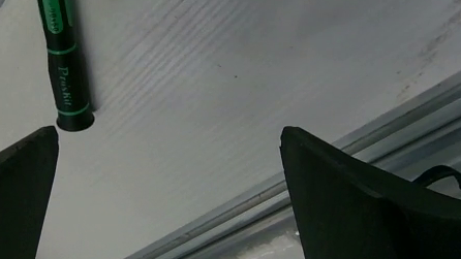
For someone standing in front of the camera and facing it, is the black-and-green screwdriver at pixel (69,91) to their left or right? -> right
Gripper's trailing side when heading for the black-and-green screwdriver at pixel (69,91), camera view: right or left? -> right
